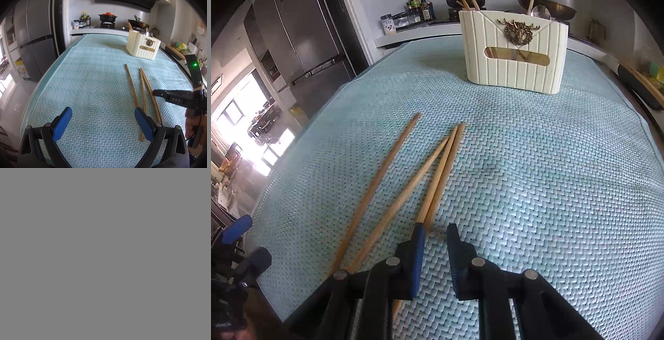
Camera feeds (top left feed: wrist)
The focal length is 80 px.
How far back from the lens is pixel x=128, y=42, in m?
0.388 metres
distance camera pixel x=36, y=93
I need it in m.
0.176 metres
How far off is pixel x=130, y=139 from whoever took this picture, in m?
0.122 metres
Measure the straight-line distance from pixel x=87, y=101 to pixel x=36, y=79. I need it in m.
1.497 metres
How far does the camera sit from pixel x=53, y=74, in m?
0.237 metres
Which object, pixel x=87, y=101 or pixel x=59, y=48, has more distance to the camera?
pixel x=59, y=48
